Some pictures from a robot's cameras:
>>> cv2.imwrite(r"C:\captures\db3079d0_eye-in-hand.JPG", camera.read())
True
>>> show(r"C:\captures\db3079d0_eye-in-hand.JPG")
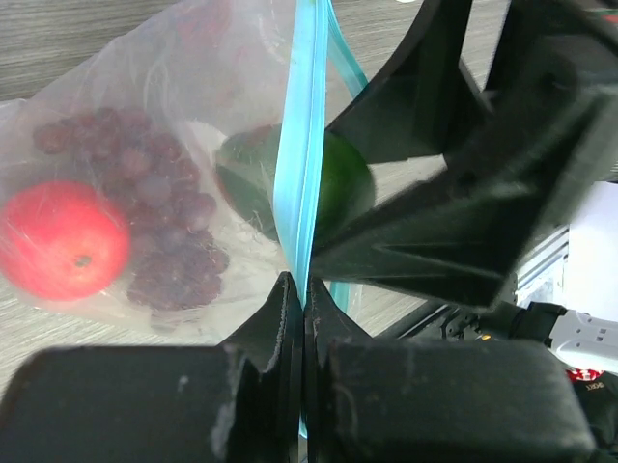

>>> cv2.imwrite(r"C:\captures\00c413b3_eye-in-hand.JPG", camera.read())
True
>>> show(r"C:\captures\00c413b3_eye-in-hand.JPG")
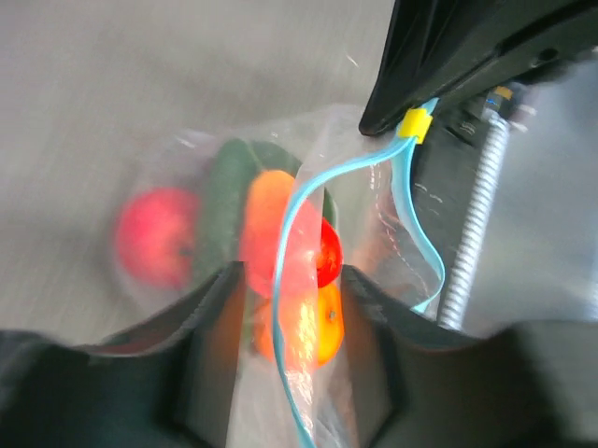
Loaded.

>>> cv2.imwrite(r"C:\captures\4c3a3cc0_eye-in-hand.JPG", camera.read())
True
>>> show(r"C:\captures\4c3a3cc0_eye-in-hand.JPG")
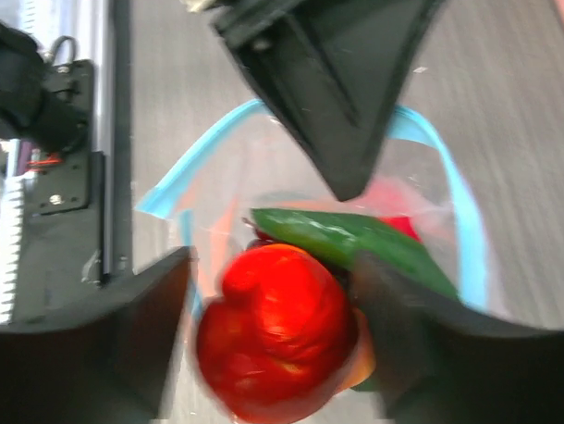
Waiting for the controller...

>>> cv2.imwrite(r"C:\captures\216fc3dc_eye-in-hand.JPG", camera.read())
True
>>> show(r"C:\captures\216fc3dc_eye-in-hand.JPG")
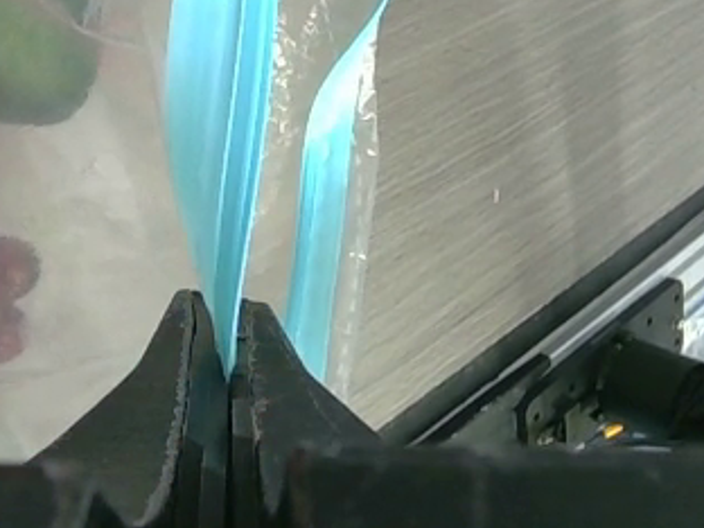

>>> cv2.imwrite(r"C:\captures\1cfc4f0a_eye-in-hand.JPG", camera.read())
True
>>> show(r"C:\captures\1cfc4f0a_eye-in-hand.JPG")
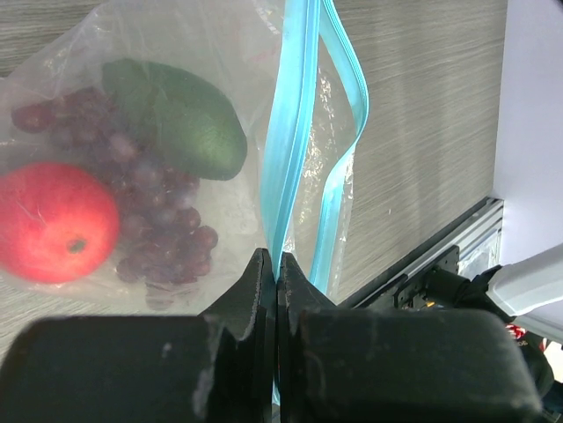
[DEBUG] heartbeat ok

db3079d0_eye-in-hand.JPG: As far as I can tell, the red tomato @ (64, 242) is 25.7 cm from the camera.
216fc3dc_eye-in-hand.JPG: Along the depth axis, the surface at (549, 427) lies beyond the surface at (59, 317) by 27.9 cm.
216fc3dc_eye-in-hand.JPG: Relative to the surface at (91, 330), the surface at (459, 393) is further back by 20.6 cm.
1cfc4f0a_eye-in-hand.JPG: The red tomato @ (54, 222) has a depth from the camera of 24.4 cm.
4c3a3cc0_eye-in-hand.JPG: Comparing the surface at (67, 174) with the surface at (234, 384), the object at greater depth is the surface at (67, 174).
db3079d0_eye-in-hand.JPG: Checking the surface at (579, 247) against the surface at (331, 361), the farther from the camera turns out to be the surface at (579, 247).
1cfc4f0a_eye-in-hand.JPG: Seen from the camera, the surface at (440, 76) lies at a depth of 52.2 cm.
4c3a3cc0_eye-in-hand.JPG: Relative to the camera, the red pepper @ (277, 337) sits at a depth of 11.9 cm.
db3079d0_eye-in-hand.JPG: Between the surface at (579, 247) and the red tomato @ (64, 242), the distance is 88.5 cm.
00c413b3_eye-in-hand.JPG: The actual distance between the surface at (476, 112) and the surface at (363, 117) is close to 38.4 cm.
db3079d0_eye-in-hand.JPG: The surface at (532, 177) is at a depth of 10.8 cm.
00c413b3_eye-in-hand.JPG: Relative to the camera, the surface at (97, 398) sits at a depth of 4.7 cm.
